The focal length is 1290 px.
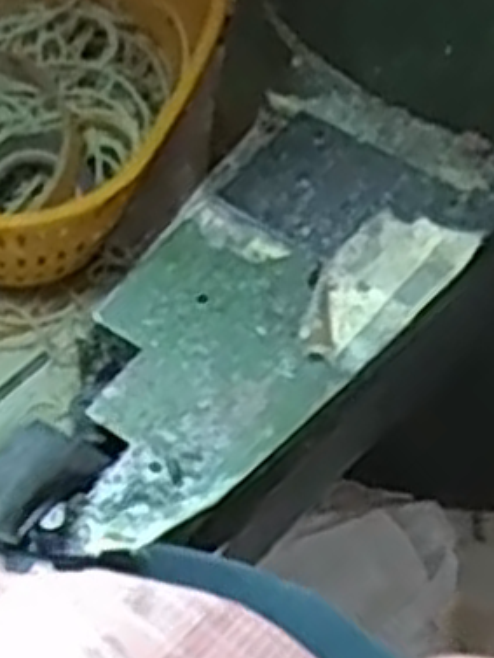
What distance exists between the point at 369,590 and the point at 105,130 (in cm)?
22.4

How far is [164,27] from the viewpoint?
2.013 feet

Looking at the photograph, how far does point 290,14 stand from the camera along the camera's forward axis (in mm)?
409

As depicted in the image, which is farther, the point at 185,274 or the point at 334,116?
the point at 334,116

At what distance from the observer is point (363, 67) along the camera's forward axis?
1.291 feet

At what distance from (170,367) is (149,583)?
68 mm

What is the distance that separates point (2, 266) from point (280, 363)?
0.737 feet

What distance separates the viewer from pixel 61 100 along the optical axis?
0.549 m

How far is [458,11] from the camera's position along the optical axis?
359 millimetres

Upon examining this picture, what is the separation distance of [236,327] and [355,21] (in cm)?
10.5

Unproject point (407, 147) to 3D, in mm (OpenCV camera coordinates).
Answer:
(46, -52, 385)

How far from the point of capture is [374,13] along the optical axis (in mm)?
379

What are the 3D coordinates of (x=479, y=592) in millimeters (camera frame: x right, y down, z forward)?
(89, 102, 500)

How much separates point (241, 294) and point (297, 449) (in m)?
0.046

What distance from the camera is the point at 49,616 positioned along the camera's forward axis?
0.910ft

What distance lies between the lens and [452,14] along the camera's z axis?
0.360 meters

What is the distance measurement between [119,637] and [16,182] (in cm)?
31.4

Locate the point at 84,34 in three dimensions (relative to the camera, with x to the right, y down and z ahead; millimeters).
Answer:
(-74, -133, 588)

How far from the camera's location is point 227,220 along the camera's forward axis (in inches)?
14.32
